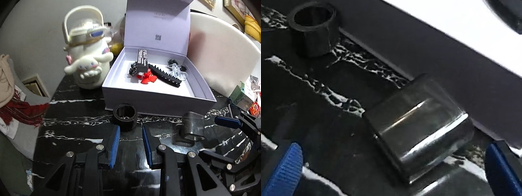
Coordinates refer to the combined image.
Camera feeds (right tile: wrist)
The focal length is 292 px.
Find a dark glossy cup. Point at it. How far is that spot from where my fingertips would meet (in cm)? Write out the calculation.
Where the fingertips would meet: at (397, 144), depth: about 12.9 cm
Dark glossy cup: at (419, 134), depth: about 14.0 cm
Forward = object depth - fingertip depth = 14.0 - 12.9 = 1.1 cm
Right of the fingertips: about 1.1 cm
Down from the fingertips: about -0.2 cm
Total distance = sqrt(forward^2 + right^2 + down^2) = sqrt(1.1^2 + 1.1^2 + (-0.2)^2) = 1.6 cm
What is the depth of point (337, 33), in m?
0.23
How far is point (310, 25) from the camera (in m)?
0.24
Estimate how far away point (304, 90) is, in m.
0.21
